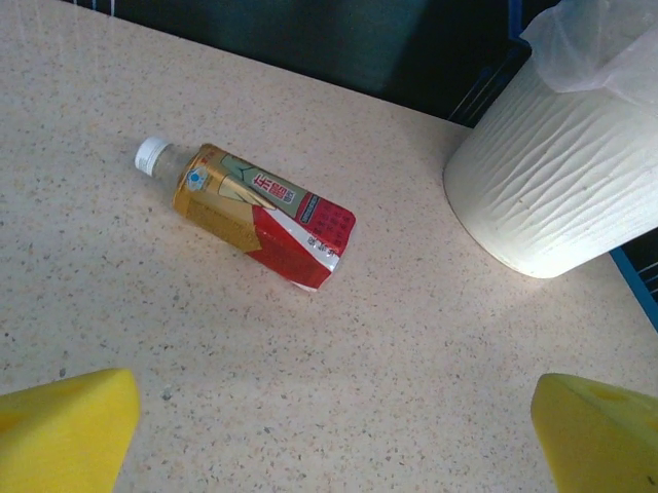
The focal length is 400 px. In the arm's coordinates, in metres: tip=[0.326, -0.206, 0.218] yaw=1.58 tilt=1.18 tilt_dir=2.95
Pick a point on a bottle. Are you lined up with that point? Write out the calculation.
Bottle: pixel (289, 228)
Where the gripper would land if lowered vertically: (186, 490)
Gap right in the picture ≈ 0.028 m
Gap up in the picture ≈ 0.168 m
Picture right, in the arm's axes = (cos(yaw), sin(yaw)) = (cos(1.58), sin(1.58)) = (-0.009, 1.000)
Picture up, in the arm's axes = (-sin(yaw), cos(yaw)) = (-1.000, -0.009)
Move = gap right × picture right + gap up × picture up = 0.028 × (-0.009, 1.000) + 0.168 × (-1.000, -0.009) = (-0.168, 0.026) m
Target = tip + move = (0.326, -0.206) + (-0.168, 0.026) = (0.158, -0.180) m
Length of the move = √((-0.168)² + 0.026²) = 0.170 m
Lined up (within 0.02 m)? 0.170 ≥ 0.02, so no
